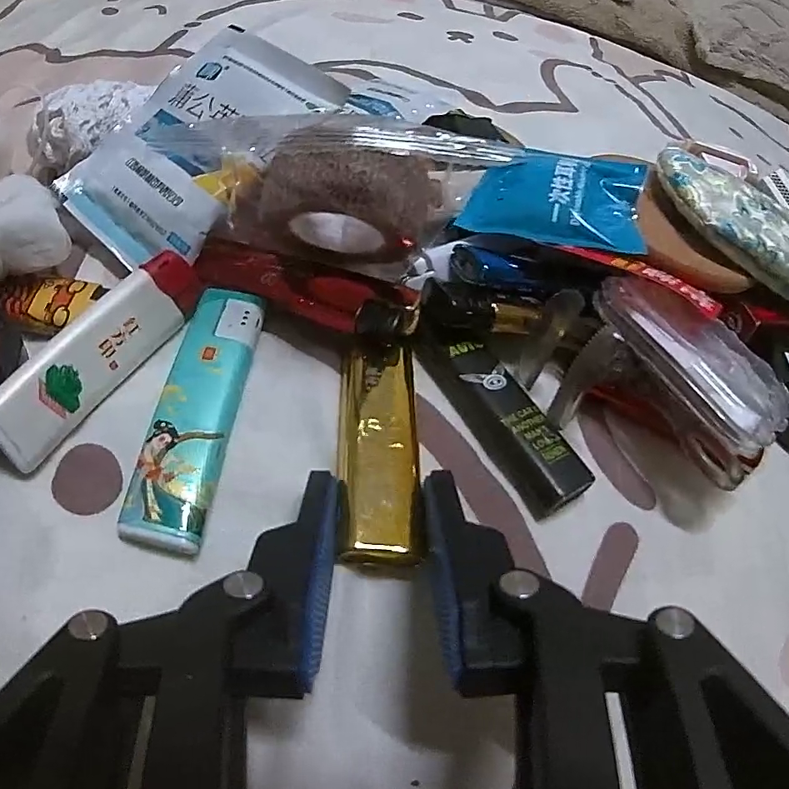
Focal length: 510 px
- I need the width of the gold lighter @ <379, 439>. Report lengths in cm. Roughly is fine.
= 2
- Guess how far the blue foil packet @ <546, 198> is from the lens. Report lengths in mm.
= 166
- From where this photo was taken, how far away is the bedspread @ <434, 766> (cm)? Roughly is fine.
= 8
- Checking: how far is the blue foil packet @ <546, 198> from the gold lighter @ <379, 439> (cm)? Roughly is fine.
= 10
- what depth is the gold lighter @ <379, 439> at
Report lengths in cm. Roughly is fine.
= 13
